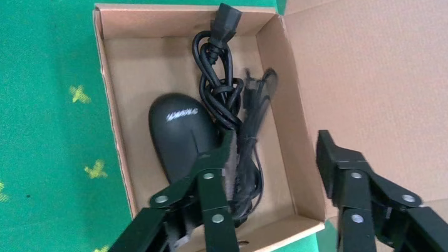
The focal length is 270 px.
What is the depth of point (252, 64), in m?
0.357
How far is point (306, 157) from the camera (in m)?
0.322
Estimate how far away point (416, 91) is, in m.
0.278
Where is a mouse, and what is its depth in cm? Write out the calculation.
Pixel: (179, 131)
Opposite edges: (153, 145), (212, 120)
Span in the image = sqrt((212 - 153)^2 + (145 - 120)^2) = 64 px
Actual span ≈ 6.2 cm
Depth = focal length * actual span / span in the image = 270 * 6.2 / 64 = 26.2 cm
